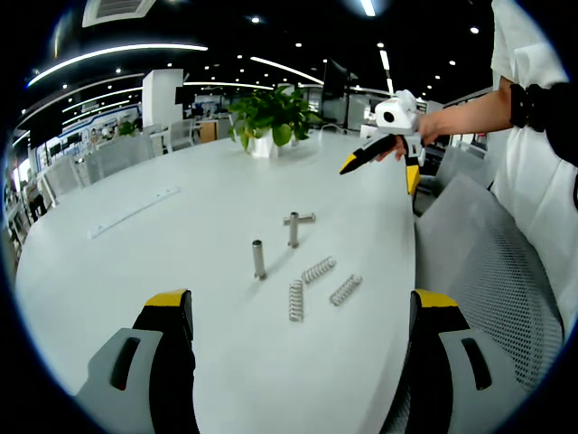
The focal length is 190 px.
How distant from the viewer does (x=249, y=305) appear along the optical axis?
7.86 inches

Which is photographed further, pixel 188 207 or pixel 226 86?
pixel 226 86

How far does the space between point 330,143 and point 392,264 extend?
1.062m

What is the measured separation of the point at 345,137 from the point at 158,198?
148.1 cm

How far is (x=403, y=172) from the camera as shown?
755mm

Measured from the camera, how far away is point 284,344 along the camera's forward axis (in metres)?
0.159

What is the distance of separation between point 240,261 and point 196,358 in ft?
0.501

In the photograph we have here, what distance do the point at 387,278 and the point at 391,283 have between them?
0.036 ft

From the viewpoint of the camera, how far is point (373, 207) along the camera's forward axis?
430 mm

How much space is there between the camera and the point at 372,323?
0.181 metres

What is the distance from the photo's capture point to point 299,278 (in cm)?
24.2

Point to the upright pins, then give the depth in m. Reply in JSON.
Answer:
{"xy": [259, 259], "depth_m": 0.218}

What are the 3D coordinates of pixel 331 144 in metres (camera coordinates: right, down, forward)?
(0.223, -0.434, 1.163)

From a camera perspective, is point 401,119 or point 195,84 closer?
point 401,119

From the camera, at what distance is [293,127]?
72.6cm

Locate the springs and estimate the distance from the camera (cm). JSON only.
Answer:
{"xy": [318, 268], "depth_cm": 25.4}

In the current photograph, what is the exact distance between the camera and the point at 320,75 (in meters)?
5.020

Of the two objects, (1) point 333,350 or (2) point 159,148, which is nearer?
(1) point 333,350

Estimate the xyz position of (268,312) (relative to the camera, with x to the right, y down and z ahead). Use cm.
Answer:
(-3.2, 11.4, 19.4)
